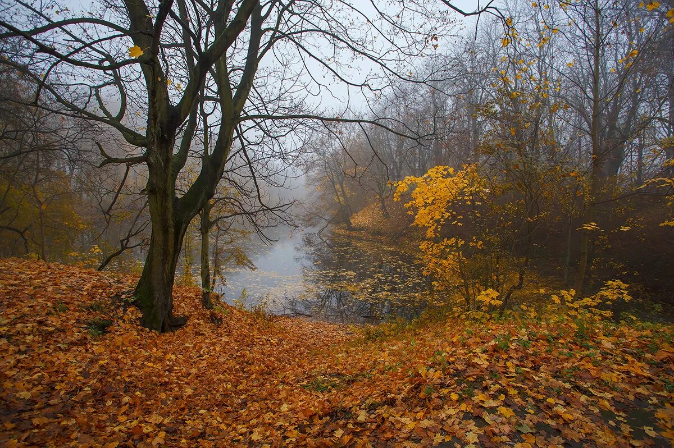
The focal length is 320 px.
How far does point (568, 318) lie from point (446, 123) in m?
3.68

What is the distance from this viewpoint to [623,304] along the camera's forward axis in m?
10.3

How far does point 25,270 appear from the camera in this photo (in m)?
6.19

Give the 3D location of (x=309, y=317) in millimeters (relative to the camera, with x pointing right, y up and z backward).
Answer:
(-992, -3405, -11664)

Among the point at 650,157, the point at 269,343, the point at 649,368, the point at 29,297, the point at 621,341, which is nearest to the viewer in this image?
the point at 649,368

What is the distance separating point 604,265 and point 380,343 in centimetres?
1063

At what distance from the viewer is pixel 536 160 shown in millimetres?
7121

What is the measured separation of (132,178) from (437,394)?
3200 cm

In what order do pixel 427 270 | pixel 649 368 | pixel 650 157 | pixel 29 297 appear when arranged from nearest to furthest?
pixel 649 368
pixel 29 297
pixel 427 270
pixel 650 157

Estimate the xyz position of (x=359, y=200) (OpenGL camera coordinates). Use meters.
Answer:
(2.48, 2.60, -34.88)

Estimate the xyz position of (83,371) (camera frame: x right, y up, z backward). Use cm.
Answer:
(-292, -170, -370)

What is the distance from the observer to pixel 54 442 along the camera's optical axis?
2.55 metres

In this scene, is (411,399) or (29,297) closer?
(411,399)

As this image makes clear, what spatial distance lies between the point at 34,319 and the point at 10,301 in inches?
25.2

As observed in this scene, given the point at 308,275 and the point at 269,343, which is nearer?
the point at 269,343

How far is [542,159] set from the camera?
8508 millimetres

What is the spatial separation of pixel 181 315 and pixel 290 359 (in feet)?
7.72

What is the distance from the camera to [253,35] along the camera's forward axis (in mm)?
6160

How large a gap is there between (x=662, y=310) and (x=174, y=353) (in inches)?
520

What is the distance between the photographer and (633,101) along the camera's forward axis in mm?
14203

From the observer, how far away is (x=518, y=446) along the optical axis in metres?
2.32

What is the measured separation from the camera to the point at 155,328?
5418 mm

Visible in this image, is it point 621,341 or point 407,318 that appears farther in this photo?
point 407,318
